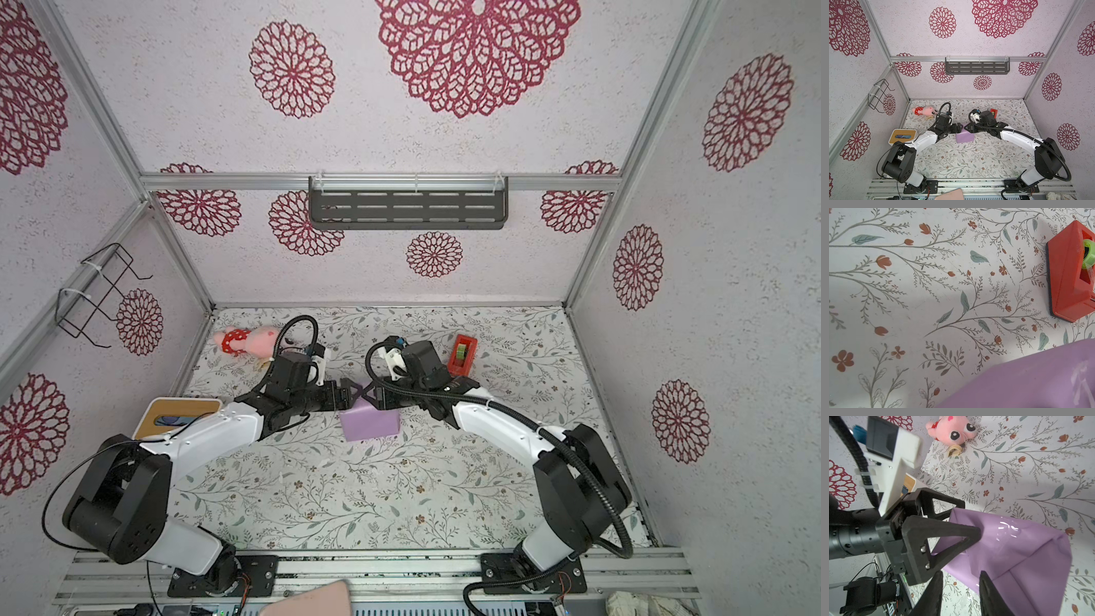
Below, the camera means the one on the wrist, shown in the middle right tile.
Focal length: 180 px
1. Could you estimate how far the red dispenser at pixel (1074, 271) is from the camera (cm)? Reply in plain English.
The red dispenser at pixel (1074, 271) is at a depth of 28.8 cm.
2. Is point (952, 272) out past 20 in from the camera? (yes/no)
no
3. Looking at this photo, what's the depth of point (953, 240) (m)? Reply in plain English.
Point (953, 240) has a depth from the camera of 0.274 m.
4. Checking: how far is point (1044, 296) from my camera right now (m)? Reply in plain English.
Measured from the camera, point (1044, 296) is 0.319 m away.
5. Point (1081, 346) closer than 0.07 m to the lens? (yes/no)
no
